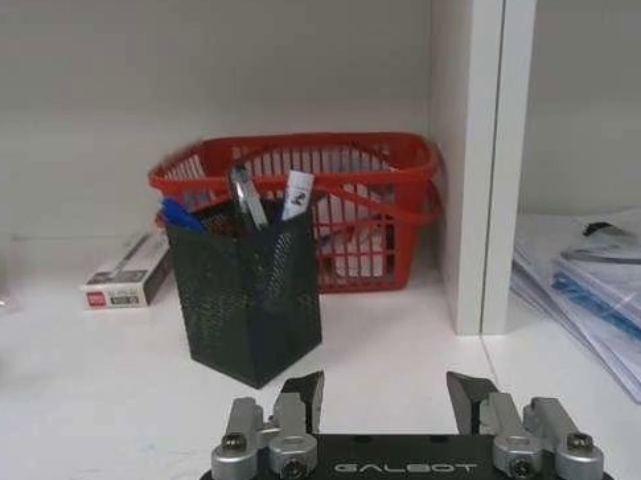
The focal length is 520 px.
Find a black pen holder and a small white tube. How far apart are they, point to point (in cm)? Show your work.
Black pen holder: at (246, 286), depth ≈ 32.2 cm
Small white tube: at (299, 184), depth ≈ 34.7 cm
Offset in the image plane ≈ 7.4 cm
Depth offset = 34.7 - 32.2 = 2.5 cm
Straight-line distance = √(offset in the image plane² + depth offset²) = √(7.4² + 2.5²) = 7.8 cm
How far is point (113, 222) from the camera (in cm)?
62.1
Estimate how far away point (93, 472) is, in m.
0.29
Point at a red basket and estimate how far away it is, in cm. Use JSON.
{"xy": [373, 188], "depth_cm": 42.7}
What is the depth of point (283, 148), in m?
0.57
